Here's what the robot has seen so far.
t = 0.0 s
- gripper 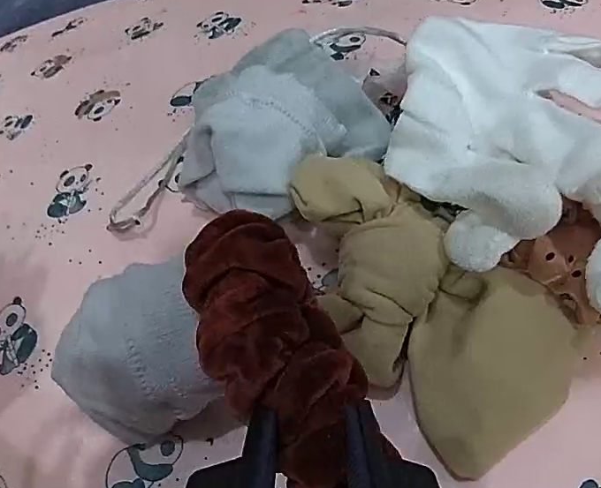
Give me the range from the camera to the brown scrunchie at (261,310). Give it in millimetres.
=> The camera is 127 millimetres from the brown scrunchie at (261,310).
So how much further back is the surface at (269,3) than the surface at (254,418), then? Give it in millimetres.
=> 226 millimetres, approximately.
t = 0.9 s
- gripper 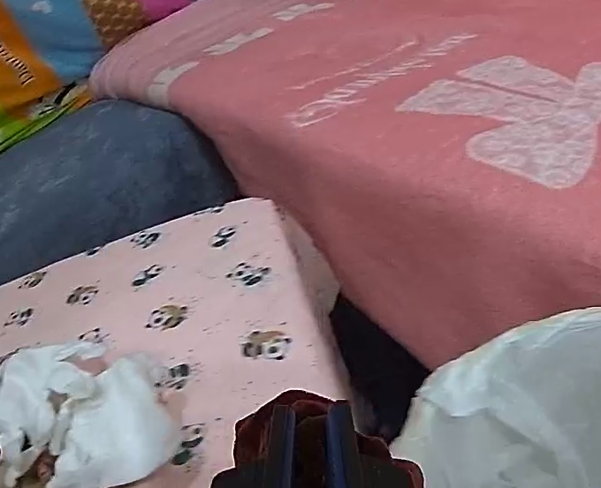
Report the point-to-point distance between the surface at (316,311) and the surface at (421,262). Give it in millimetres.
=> They're about 120 millimetres apart.
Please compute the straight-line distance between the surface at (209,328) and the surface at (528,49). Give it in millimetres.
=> It comes to 492 millimetres.
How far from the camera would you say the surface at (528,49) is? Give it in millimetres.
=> I'd estimate 593 millimetres.
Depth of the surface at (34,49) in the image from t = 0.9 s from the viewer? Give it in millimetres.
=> Roughly 955 millimetres from the viewpoint.
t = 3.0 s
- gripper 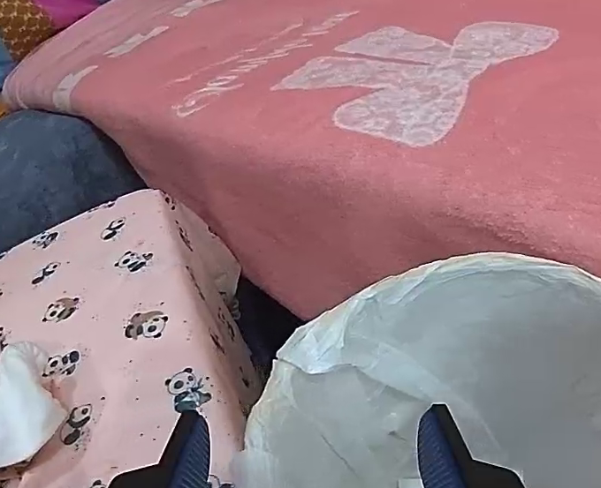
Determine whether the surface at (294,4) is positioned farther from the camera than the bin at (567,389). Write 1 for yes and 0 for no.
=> 1
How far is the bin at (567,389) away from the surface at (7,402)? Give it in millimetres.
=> My estimate is 377 millimetres.
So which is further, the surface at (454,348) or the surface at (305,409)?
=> The surface at (454,348).
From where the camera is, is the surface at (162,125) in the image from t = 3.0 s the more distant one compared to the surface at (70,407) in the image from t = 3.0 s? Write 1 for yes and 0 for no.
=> 1
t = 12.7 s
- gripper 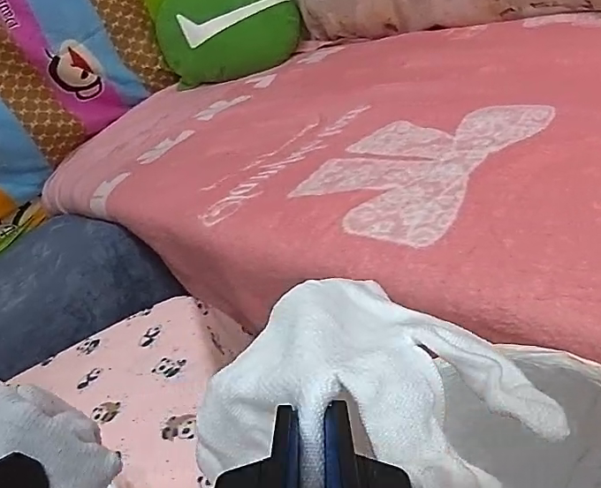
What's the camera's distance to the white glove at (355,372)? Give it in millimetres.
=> It's roughly 116 millimetres from the lens.
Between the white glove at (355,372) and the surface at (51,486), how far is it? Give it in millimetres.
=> That's roughly 95 millimetres.
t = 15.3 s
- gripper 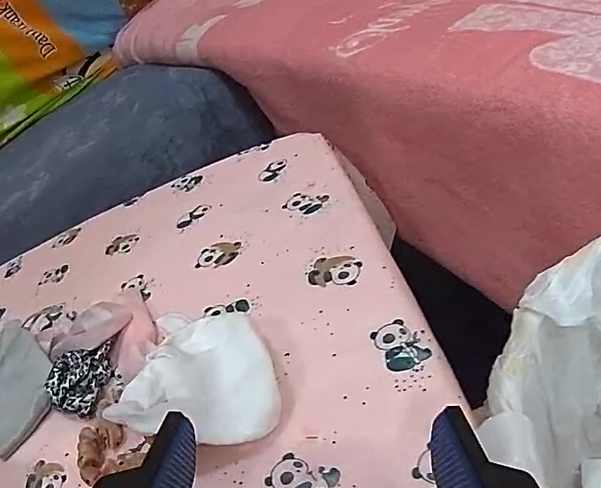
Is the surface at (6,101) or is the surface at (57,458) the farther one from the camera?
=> The surface at (6,101) is the more distant one.
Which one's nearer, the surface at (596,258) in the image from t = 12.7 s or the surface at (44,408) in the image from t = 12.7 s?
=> It looks like the surface at (44,408) in the image from t = 12.7 s is nearer.
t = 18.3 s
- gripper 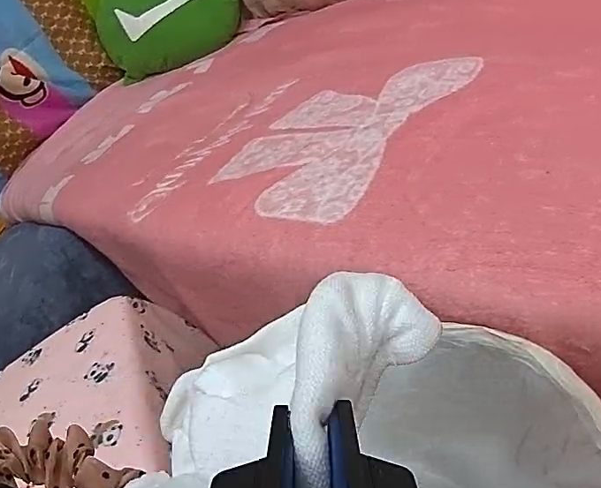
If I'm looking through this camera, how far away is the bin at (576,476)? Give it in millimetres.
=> Around 265 millimetres.
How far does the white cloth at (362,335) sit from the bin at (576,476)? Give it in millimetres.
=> ~228 millimetres
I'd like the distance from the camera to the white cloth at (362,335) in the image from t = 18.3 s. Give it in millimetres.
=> Approximately 125 millimetres.
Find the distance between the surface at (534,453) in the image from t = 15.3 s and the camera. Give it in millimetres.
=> It's about 197 millimetres away.
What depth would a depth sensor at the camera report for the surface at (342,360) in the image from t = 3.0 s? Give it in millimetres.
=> 308 millimetres, roughly.
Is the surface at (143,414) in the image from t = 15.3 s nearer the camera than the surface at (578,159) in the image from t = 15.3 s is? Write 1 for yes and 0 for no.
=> 1
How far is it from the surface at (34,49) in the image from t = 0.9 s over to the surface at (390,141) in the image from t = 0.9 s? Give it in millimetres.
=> Looks like 826 millimetres.
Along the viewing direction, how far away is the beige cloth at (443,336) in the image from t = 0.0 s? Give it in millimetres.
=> 154 millimetres from the camera.
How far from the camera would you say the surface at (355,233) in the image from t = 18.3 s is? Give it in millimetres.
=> It's roughly 387 millimetres from the lens.
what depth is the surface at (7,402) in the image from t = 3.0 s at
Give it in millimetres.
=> Its depth is about 301 millimetres.
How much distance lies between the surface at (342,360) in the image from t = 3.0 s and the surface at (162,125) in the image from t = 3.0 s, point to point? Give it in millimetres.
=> Somewhere around 402 millimetres.
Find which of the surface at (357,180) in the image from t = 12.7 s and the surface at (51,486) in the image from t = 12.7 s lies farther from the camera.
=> The surface at (357,180) in the image from t = 12.7 s.
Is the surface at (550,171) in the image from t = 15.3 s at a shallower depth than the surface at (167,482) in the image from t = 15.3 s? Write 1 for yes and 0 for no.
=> 0
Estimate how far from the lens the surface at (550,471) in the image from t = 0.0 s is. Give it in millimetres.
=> It's 141 millimetres away.
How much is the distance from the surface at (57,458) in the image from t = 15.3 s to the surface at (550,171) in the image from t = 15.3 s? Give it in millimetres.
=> Around 393 millimetres, point to point.
